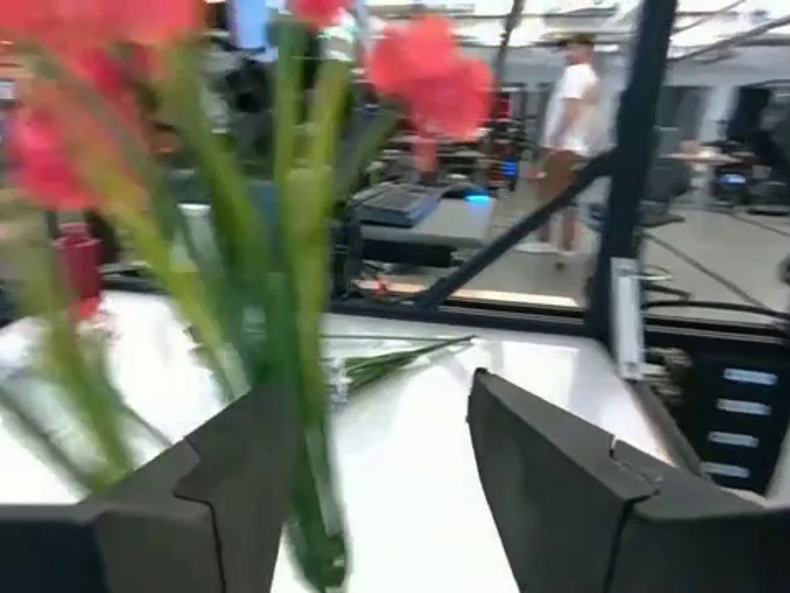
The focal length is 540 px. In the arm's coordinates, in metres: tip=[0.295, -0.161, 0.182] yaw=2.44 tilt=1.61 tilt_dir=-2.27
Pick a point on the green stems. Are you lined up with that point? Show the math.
Green stems: pixel (295, 313)
Spot straight below the gripper: below the picture
Offset right in the picture ≈ -0.020 m
Offset up in the picture ≈ 0.007 m
Picture right, in the arm's axes = (cos(yaw), sin(yaw)) = (cos(2.44), sin(2.44)) = (-0.764, 0.645)
Picture up, in the arm's axes = (-sin(yaw), cos(yaw)) = (-0.645, -0.764)
Move = offset right × picture right + offset up × picture up = -0.020 × (-0.764, 0.645) + 0.007 × (-0.645, -0.764) = (0.011, -0.018) m
New position = tip + move = (0.295, -0.161) + (0.011, -0.018) = (0.306, -0.179) m
Distance to move = √(0.011² + (-0.018)²) = 0.021 m
Lined up (within 0.02 m)? 0.021 ≥ 0.02, so no
